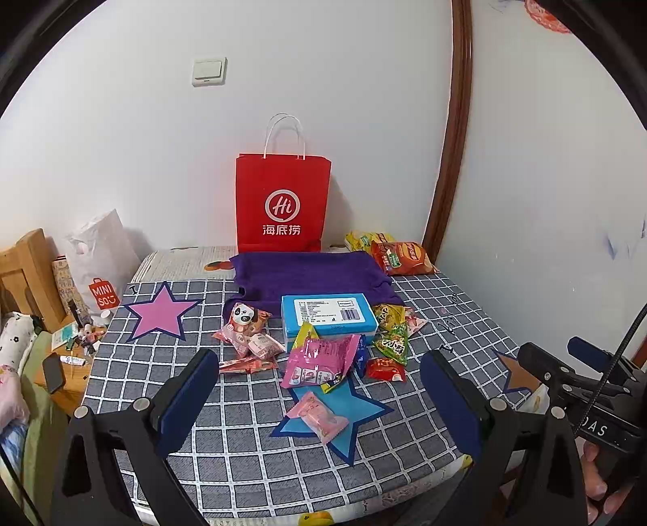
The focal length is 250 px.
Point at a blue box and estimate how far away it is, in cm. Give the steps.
Pixel: (335, 314)
Opposite edges: (282, 323), (374, 315)
Apparent span = sqrt((374 - 282)^2 + (323 - 315)^2) = 92 px
Actual span: about 15.8 cm
Depth = focal length * actual span / apparent span = 250 * 15.8 / 92 = 42.9 cm
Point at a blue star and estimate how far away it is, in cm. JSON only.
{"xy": [344, 402], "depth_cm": 33.0}
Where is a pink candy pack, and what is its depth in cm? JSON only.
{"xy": [318, 417], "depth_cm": 29.1}
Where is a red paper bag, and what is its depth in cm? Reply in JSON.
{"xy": [282, 192], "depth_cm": 55.9}
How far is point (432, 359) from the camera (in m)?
0.097
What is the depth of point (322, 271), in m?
0.625
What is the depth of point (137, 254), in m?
0.625
